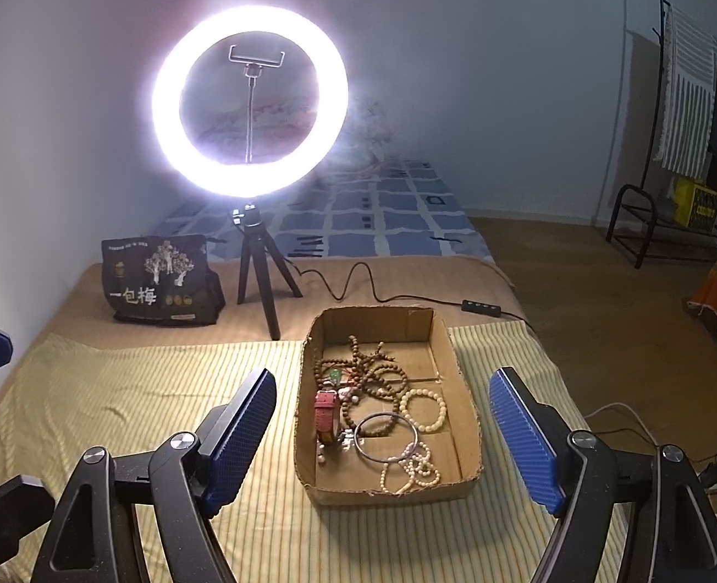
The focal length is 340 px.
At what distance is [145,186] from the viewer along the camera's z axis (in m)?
0.901

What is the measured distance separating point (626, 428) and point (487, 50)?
1.702 m

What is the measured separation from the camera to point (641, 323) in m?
0.968

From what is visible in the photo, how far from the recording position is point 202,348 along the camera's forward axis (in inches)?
18.95

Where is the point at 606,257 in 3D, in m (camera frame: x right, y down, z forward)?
(1.278, -0.169, 1.406)

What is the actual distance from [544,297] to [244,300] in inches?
41.92

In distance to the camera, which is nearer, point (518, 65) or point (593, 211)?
point (518, 65)

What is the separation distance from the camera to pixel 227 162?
16.14 inches

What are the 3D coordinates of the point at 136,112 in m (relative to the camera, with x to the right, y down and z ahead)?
(-0.696, -0.536, 0.763)

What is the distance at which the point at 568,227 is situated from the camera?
1.701 metres

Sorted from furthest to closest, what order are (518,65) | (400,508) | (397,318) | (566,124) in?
(566,124) → (518,65) → (397,318) → (400,508)

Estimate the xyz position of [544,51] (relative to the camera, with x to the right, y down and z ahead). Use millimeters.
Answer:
(947, -1252, 1232)

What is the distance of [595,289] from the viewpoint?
3.863 feet

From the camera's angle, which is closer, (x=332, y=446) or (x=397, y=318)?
(x=332, y=446)

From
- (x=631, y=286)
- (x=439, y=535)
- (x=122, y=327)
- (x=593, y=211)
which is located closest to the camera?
(x=439, y=535)

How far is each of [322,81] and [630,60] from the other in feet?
6.891

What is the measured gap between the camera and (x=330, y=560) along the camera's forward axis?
244 mm

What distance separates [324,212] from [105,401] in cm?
77.8

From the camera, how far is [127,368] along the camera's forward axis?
0.437m

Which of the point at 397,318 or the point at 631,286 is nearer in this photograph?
the point at 397,318

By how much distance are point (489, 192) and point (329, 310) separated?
157.3cm

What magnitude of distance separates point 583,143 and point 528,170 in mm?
405

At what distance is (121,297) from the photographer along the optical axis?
0.505 m
